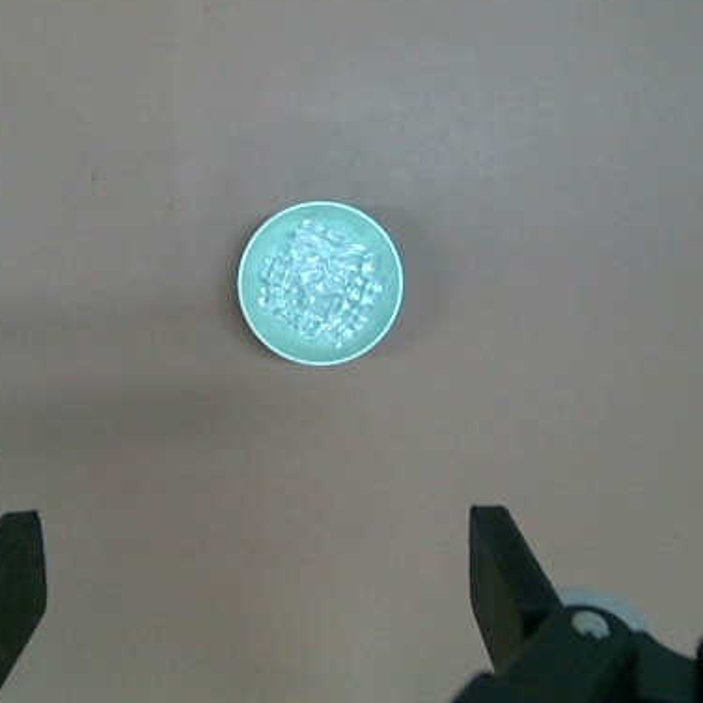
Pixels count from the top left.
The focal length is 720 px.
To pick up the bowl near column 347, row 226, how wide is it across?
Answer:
roughly 0.137 m
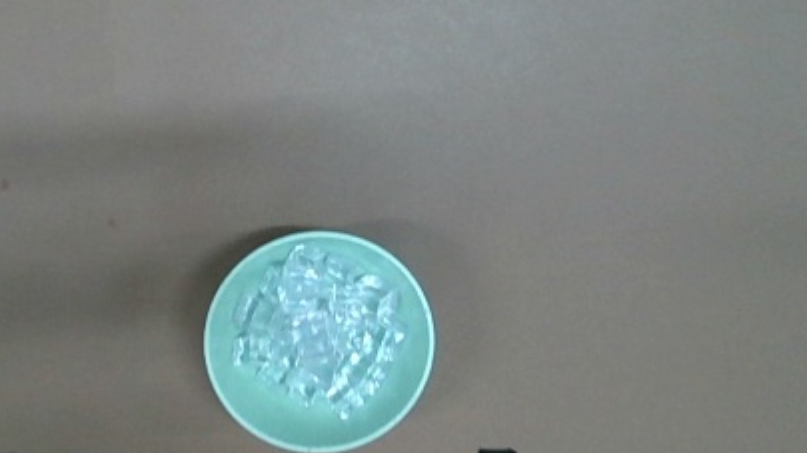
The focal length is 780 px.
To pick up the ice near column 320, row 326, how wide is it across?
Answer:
roughly 0.099 m
